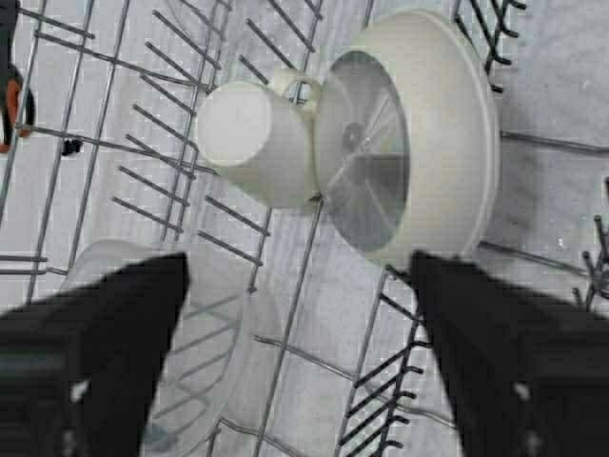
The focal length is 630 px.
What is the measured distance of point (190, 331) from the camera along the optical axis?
0.446 metres

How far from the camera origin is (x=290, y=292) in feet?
1.676

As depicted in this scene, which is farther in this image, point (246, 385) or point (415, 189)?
point (246, 385)

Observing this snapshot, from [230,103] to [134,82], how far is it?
249mm

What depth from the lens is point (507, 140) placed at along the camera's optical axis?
41.6 centimetres

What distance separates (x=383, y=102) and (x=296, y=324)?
21.9cm

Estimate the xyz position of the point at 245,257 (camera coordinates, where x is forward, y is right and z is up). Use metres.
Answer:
(0.489, -0.046, -0.008)

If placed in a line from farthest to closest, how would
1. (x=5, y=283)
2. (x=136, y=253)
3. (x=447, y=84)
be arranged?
1. (x=5, y=283)
2. (x=136, y=253)
3. (x=447, y=84)

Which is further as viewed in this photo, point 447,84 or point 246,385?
point 246,385

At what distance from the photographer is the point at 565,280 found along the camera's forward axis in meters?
0.387

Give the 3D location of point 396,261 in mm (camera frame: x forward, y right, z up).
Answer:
(378, 54, -8)

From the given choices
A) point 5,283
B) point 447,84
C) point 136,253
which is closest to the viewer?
point 447,84

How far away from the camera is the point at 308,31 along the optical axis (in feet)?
1.625

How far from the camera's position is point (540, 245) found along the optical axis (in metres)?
0.398

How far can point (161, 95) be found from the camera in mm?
593

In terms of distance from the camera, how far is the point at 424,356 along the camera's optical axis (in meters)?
0.436

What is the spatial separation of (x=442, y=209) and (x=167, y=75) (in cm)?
34.2

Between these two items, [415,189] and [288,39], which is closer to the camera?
[415,189]

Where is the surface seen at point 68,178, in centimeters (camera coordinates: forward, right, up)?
(66.9, -25.2, 7.3)

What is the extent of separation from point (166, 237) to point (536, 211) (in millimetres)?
323

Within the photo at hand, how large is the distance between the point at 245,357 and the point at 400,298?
12.1cm

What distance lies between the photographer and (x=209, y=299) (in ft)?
1.531

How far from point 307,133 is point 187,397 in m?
0.202
